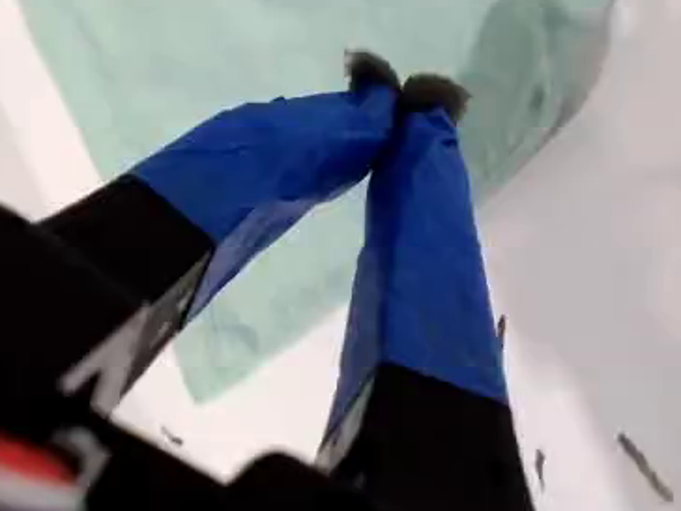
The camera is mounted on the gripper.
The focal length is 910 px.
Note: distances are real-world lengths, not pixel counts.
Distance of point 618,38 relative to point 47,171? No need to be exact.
26 centimeters.
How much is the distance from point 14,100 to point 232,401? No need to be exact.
16 centimeters.
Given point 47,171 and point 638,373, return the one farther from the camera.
Point 47,171.
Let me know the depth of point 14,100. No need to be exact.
40 centimeters.
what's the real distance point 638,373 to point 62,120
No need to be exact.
25 centimeters.
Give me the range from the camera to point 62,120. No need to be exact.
37 centimeters.
